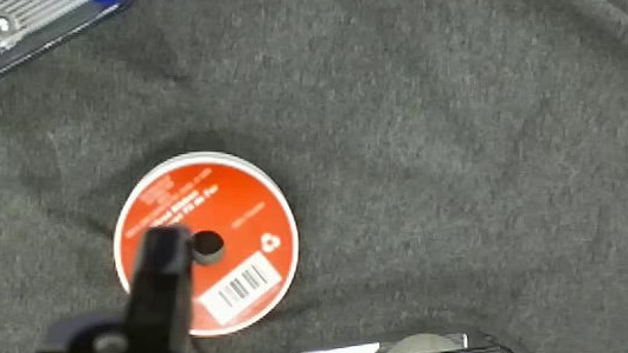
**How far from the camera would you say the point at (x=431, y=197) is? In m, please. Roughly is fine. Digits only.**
0.51

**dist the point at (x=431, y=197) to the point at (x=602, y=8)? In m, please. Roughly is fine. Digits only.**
0.14

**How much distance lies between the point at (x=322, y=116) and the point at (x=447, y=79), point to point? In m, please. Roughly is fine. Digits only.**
0.07

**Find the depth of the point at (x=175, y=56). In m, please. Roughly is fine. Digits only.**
0.48

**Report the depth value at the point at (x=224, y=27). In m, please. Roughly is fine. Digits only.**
0.48

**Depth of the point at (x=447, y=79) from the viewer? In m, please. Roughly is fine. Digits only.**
0.50

